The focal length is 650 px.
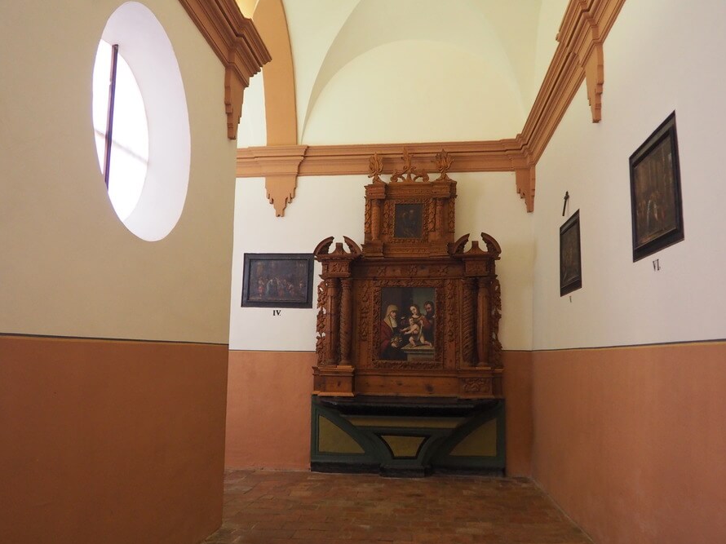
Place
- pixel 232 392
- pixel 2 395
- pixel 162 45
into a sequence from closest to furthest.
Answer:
pixel 2 395 < pixel 162 45 < pixel 232 392

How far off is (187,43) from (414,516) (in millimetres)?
4357

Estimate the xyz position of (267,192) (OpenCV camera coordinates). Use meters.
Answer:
(-1.27, -1.07, 8.66)

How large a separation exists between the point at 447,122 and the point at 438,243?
1.78m

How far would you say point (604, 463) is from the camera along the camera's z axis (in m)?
4.68

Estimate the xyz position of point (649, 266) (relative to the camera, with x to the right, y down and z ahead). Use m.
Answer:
(1.70, -0.03, 3.84)

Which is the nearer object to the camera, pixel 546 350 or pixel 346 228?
pixel 546 350

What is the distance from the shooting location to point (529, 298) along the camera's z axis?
8.10 metres

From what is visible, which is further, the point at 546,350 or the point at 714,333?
the point at 546,350

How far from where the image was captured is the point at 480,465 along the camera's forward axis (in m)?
7.88

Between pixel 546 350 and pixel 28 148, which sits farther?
pixel 546 350

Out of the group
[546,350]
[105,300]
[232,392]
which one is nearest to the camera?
[105,300]

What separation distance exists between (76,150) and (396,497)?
4.78m

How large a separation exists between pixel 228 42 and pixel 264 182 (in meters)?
3.48

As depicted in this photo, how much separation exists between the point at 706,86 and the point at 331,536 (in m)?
4.06

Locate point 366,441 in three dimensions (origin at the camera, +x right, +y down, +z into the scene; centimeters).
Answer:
(5, 206, 793)

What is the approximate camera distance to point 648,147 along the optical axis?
3.84 m

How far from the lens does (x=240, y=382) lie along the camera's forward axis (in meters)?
8.34

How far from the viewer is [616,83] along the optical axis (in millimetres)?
4602

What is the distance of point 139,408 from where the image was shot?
386 centimetres

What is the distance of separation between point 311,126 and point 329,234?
1.55 meters

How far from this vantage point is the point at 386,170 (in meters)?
8.62

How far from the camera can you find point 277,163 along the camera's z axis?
28.5ft
